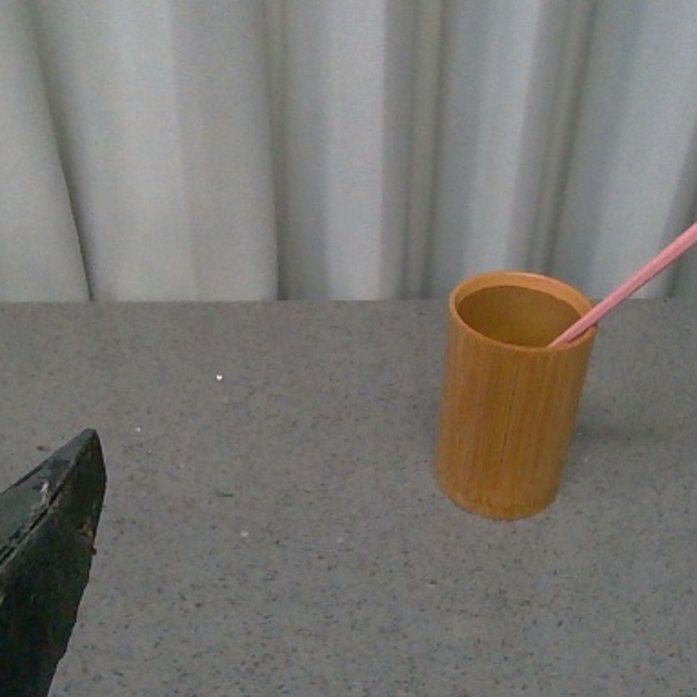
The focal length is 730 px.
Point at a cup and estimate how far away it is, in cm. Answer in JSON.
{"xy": [512, 392], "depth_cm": 38.6}
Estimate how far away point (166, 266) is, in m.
0.638
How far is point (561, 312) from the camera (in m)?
0.426
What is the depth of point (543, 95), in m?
0.570
